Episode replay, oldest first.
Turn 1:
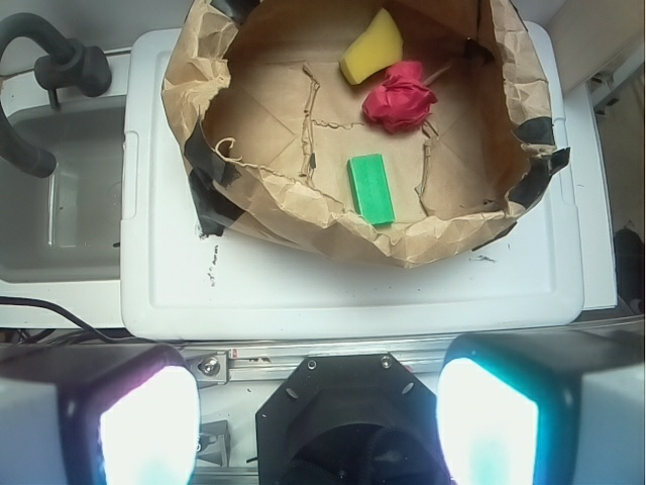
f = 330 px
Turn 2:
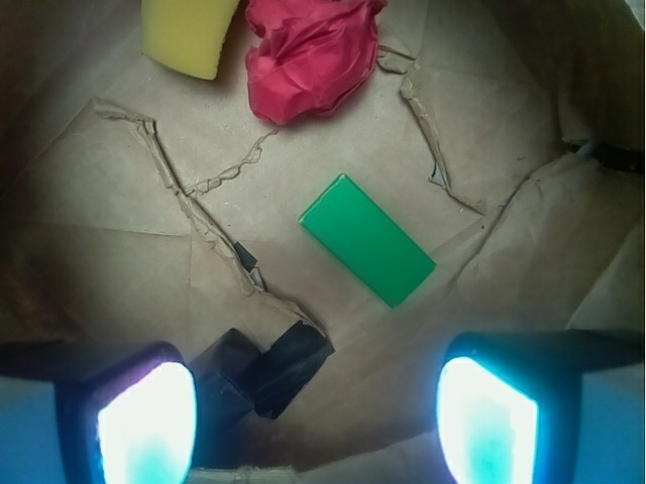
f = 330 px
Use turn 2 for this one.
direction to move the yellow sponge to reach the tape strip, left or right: right
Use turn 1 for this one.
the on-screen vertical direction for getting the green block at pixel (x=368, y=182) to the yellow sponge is up
